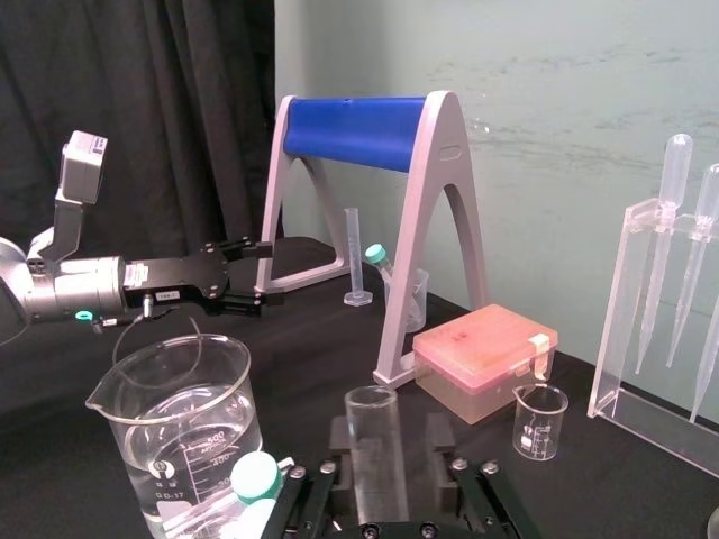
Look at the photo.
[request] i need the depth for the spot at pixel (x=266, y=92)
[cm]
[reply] 116.2
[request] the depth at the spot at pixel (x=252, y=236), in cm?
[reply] 100.8
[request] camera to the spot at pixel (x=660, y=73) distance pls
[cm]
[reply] 56.7
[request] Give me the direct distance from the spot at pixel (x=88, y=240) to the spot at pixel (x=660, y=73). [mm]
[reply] 1264
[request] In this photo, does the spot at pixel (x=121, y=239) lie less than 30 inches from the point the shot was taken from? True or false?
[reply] False.
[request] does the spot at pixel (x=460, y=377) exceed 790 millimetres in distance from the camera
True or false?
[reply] False.
